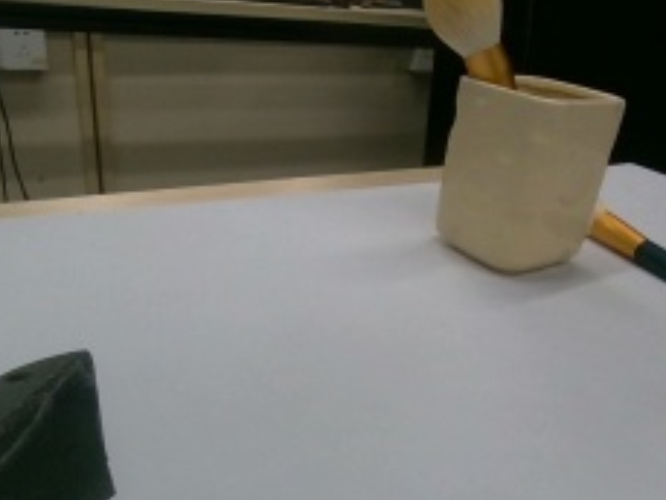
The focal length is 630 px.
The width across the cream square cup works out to 98mm.
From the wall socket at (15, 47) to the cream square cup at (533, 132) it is 1271mm.
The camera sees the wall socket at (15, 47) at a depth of 1262mm.
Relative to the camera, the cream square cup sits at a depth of 357mm.
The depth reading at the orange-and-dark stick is 460mm.
